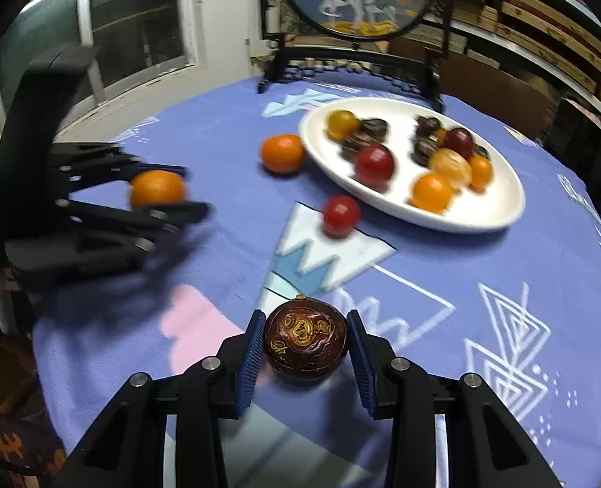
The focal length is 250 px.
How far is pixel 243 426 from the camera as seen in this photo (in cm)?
10.2

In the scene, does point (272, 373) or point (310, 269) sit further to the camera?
point (310, 269)

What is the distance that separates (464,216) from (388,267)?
10.2 centimetres

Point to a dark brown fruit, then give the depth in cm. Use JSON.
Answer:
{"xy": [305, 339], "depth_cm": 10.1}

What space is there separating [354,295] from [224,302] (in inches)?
3.29

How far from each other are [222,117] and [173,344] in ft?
1.153

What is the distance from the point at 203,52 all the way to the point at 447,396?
1.550m

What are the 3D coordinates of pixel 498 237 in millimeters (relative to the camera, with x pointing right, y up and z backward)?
(189, 9, -184)

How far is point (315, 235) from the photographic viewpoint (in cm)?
18.8

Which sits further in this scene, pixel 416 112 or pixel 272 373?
pixel 416 112

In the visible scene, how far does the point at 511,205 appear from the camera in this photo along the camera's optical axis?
177mm

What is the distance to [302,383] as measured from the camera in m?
0.119

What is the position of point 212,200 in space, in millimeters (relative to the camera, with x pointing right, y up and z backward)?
(-81, 40, -217)

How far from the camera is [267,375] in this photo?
0.122 meters

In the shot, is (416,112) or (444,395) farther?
(416,112)

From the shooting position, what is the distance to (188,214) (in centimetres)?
15.3

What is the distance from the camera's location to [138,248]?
10.6 cm

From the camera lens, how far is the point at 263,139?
0.961 ft
